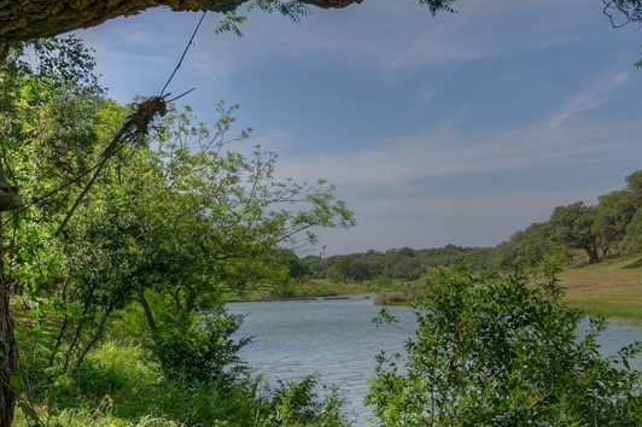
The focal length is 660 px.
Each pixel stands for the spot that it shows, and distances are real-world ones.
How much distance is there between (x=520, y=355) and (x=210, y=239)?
20.3ft

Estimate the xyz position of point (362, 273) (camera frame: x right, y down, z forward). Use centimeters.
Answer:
(117, 172, 1825)

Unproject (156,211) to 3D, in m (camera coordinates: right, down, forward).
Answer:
(-2.24, 0.01, 9.10)

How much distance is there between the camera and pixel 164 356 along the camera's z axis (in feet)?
34.4

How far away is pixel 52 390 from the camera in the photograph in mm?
6292

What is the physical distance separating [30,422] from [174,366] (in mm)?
6281

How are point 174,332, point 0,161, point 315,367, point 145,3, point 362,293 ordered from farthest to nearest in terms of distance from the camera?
1. point 315,367
2. point 174,332
3. point 362,293
4. point 0,161
5. point 145,3

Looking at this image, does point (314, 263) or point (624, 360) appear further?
point (314, 263)

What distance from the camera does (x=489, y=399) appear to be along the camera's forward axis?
4.51 meters

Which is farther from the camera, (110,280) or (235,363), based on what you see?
(235,363)

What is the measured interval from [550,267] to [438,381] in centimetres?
120

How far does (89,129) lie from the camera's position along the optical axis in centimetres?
764

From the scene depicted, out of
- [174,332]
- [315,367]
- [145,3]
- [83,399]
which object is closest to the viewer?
[145,3]

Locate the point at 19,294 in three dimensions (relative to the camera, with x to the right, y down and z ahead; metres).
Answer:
(-3.21, 0.89, 7.03)

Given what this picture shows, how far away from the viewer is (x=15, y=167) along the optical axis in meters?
6.29

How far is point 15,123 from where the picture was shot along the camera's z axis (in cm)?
511

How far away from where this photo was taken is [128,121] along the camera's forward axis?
352cm

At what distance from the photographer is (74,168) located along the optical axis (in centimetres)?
640

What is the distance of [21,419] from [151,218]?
3684 millimetres

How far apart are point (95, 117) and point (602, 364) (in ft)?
26.2

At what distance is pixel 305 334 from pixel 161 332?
1122cm

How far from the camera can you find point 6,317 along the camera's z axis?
165 inches

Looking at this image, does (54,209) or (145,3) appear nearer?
(145,3)
